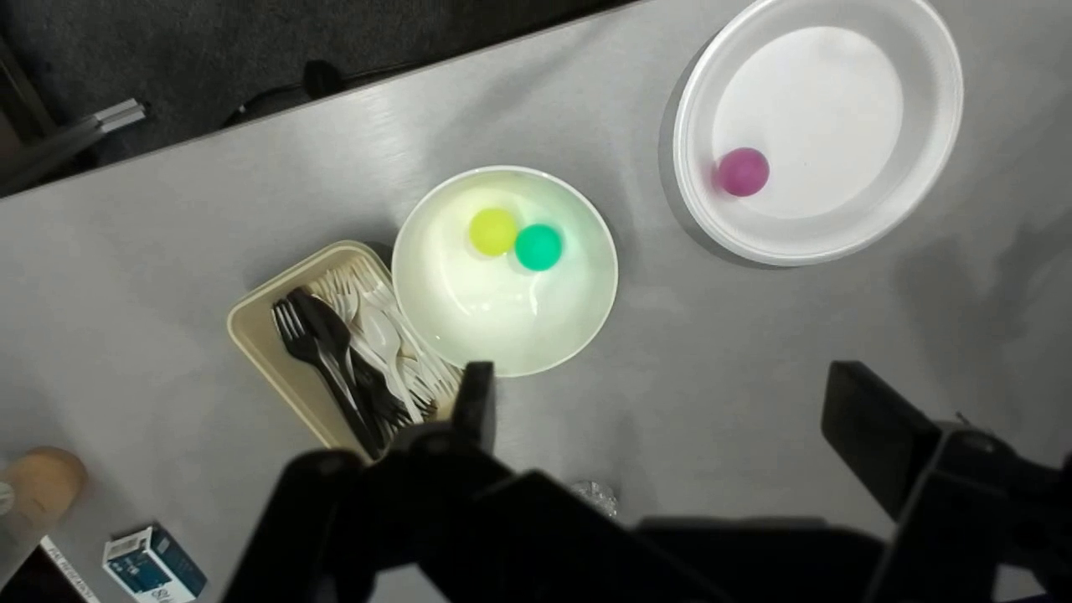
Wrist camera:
How broad is the yellow ball at pixel (492, 232)? Give it in millimeters. about 41 mm
How broad is the pink ball at pixel (744, 172)? Give it in millimeters. about 42 mm
How broad is the green ball at pixel (538, 249)? Give it in millimeters. about 40 mm
Please tell me the depth of the white bowl at pixel (502, 327) as seen from the camera. Give it in millimeters. about 548 mm
How far are the green ball at pixel (538, 249) and the pink ball at pixel (744, 172) from each other? Give it in millimeters. about 175 mm
